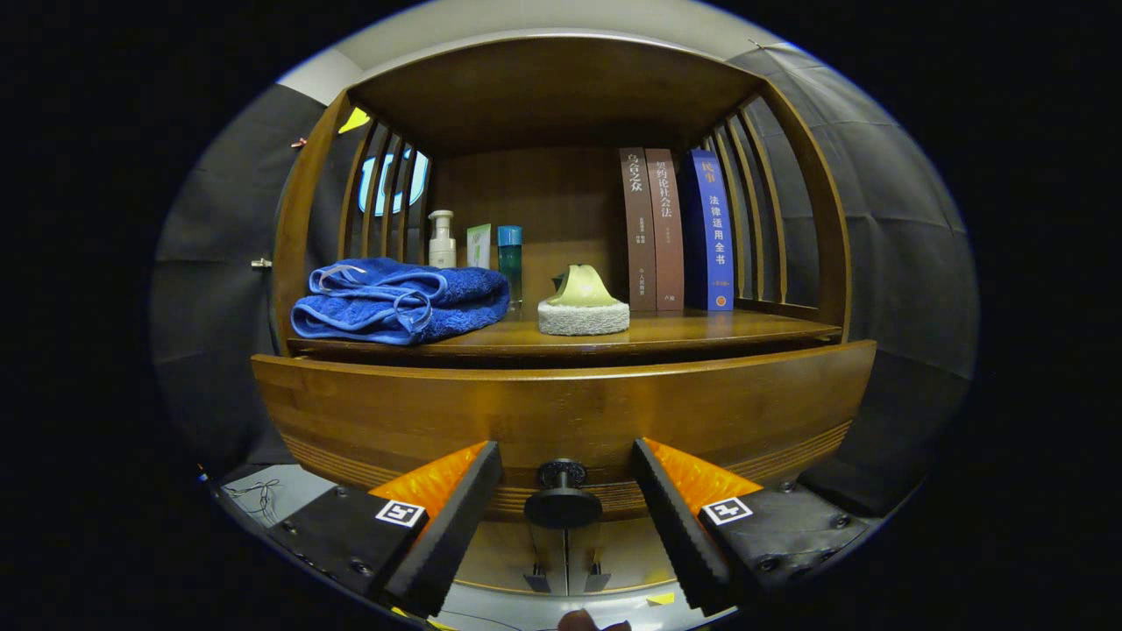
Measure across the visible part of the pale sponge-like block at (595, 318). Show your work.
True size ≈ 6.8 cm
Edge pixels: (538, 317), (628, 319)
Apparent size = √((628 − 538)² + (319 − 317)²) = 90 px
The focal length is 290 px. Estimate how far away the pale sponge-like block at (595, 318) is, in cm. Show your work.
Depth = focal length × true size / apparent size = 290 × 6.8 / 90 = 21.9 cm
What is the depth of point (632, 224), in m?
0.338
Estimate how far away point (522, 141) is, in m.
0.429
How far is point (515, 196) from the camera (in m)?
0.475
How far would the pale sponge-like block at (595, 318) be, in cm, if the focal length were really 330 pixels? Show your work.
Depth = focal length × true size / apparent size = 330 × 6.8 / 90 = 24.9 cm
